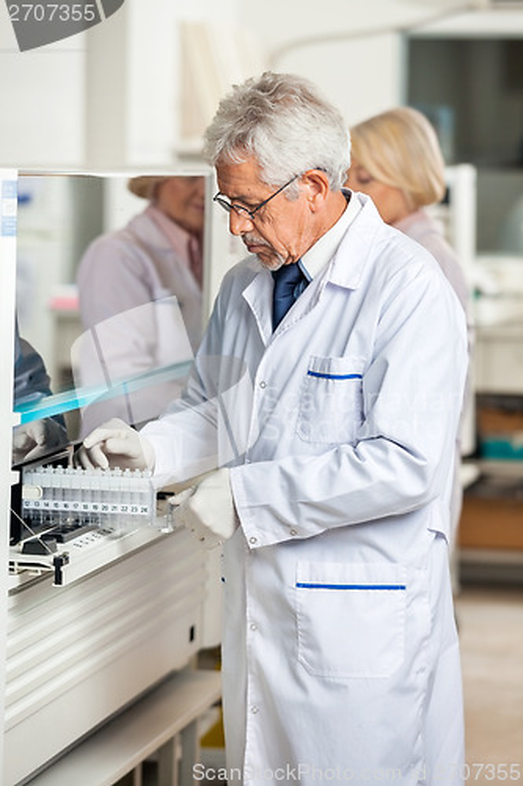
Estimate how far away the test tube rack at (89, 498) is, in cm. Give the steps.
Edges: (21, 495), (157, 500)
Real size ≈ 23.2 cm
Size in pixels = √((157 - 21)² + (500 - 495)²) = 136 px
Focal length ≈ 2200 px
Distance from the camera = focal length × real size / size in pixels = 2200 × 23.2 / 136 = 375.3 cm
